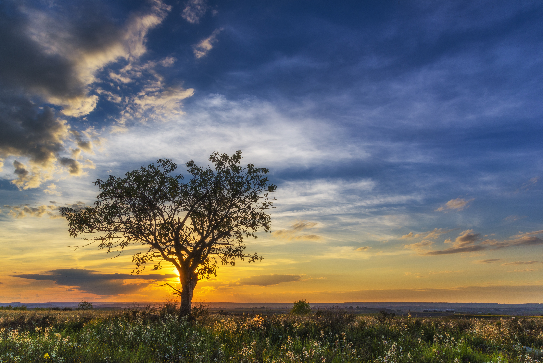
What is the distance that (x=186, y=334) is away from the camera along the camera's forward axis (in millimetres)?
10617

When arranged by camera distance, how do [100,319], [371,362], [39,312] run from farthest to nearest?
[39,312] → [100,319] → [371,362]

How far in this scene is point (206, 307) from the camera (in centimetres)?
2025

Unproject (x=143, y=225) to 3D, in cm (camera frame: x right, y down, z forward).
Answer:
(-988, 343, 2212)

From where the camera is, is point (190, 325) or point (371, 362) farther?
point (190, 325)

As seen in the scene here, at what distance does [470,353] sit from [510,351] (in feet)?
7.82

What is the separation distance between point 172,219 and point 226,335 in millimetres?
13394

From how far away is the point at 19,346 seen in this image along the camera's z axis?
706cm

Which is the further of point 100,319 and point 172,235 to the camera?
point 172,235

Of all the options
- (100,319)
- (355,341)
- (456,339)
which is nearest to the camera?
(355,341)

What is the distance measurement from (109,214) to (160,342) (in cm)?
1476

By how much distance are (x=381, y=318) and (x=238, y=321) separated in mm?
11209

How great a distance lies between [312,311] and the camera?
42.5m

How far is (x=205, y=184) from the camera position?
2261cm

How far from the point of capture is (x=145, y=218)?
22.1 meters

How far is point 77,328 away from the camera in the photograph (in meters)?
14.5

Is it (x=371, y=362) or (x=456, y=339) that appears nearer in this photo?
(x=371, y=362)

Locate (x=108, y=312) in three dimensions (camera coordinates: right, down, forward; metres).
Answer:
(-18.36, 14.76, 32.34)

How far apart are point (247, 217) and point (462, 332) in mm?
15711

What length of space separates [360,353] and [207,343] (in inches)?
184

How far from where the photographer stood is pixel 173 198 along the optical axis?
22.5 m

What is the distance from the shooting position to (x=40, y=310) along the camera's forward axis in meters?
45.5

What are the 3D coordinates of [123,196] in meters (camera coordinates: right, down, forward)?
(-11.20, 1.16, 21.64)
